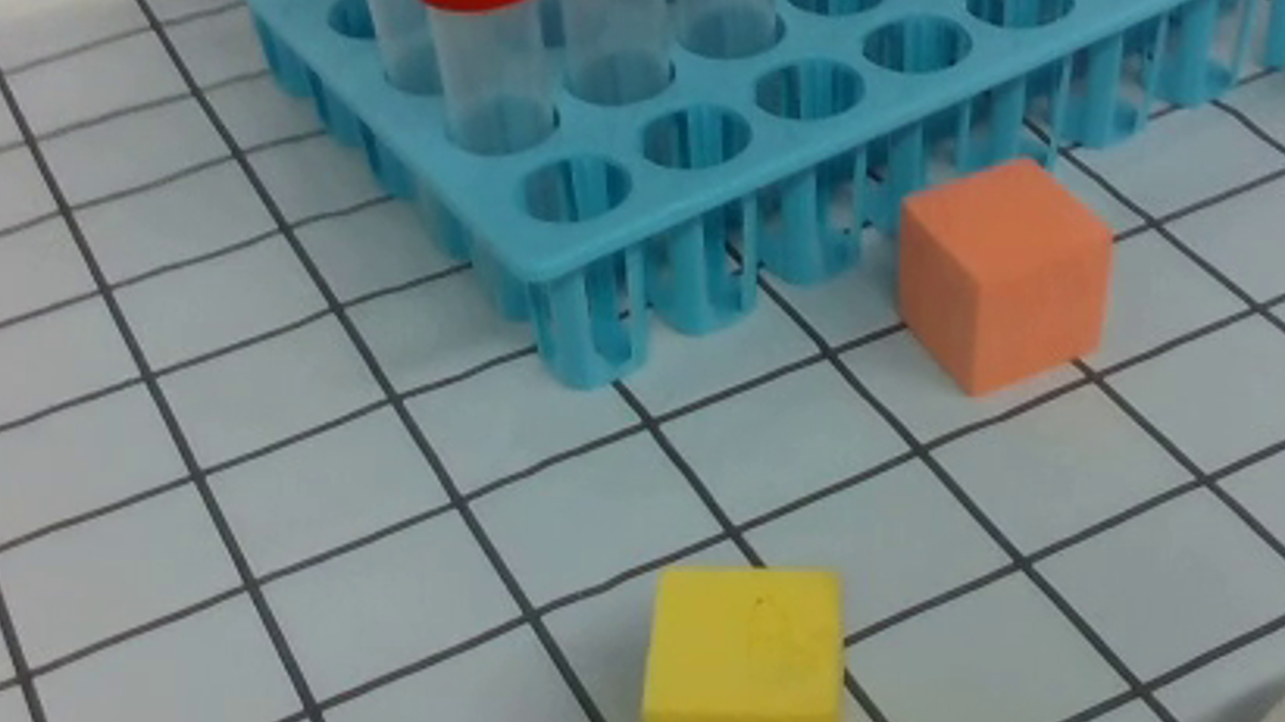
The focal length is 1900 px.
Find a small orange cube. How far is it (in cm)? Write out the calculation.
Pixel: (1008, 264)
Edges: (902, 311), (1111, 238)
Size in pixels = sqrt((1111 - 902)^2 + (311 - 238)^2) = 221 px
Real size ≈ 5.2 cm
Distance from the camera = focal length * real size / size in pixels = 1900 * 5.2 / 221 = 44.7 cm
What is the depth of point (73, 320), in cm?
46.9
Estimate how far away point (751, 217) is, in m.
0.436
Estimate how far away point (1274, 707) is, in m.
0.363
